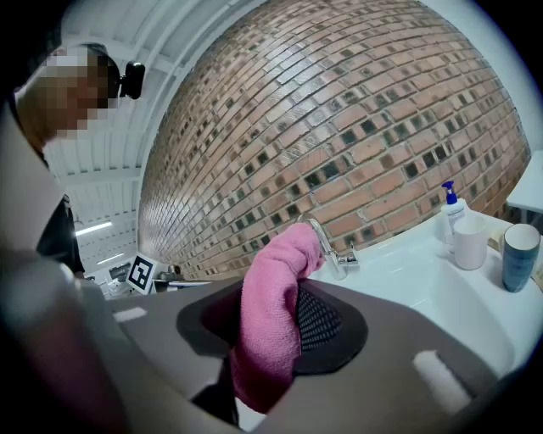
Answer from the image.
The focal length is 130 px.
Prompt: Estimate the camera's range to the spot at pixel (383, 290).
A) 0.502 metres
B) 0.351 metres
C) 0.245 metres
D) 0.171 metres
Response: C

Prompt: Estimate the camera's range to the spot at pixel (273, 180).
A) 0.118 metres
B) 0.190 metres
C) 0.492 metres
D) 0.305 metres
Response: C

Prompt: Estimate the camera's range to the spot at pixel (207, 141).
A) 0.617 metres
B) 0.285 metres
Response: A

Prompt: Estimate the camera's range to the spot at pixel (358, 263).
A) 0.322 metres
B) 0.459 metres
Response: A

